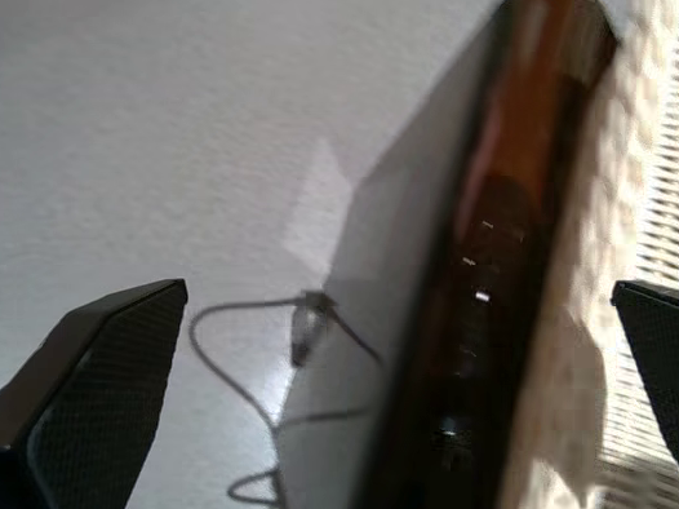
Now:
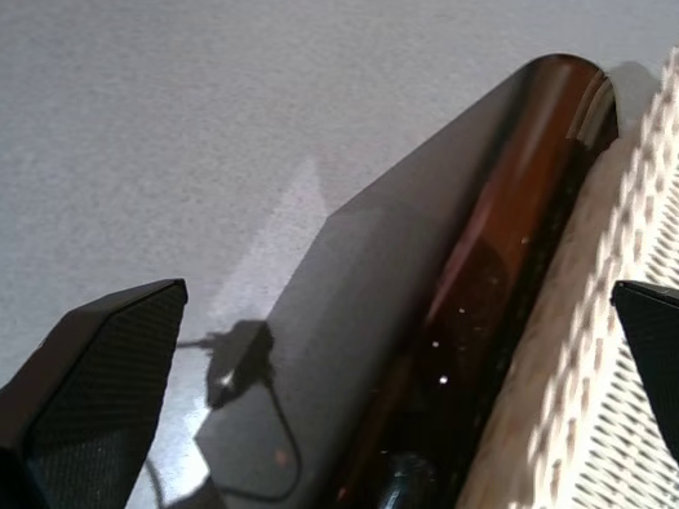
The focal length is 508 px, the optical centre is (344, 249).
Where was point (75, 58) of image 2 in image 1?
[77, 100]
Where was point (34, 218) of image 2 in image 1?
[78, 264]
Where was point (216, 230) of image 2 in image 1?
[247, 234]
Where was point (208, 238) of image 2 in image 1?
[241, 244]
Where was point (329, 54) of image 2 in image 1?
[319, 25]
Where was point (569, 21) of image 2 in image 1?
out of view
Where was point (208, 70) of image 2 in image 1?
[203, 76]
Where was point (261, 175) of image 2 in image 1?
[278, 168]
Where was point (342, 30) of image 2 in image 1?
out of view
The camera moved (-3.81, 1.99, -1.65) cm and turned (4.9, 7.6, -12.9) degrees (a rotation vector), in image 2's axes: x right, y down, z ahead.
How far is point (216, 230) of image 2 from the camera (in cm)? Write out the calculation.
Match in image 1: (247, 234)
Lens distortion: small
Without the rotation = (247, 234) rotated by (-4.9, -7.6, 12.9) degrees = (177, 248)
Parallax in x = 177 - 216 = -39 px
Pixels from centre = 177 - 344 = -167 px
Depth = (focal length · move right - pixels from centre · move ahead) / parallax = (508 · (-3.81) - (-167) · (-1.65)) / (-39) = (-1935.48 - 275.55) / (-39) = -2211.03 / (-39) = 56.7 cm
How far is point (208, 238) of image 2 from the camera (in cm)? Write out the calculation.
Match in image 1: (241, 244)
Lens distortion: small
Without the rotation = (241, 244) rotated by (-4.9, -7.6, 12.9) degrees = (168, 256)
Parallax in x = 168 - 208 = -40 px
Pixels from centre = 168 - 344 = -176 px
Depth = (focal length · move right - pixels from centre · move ahead) / parallax = (508 · (-3.81) - (-176) · (-1.65)) / (-40) = (-1935.48 - 290.4) / (-40) = -2225.88 / (-40) = 55.6 cm
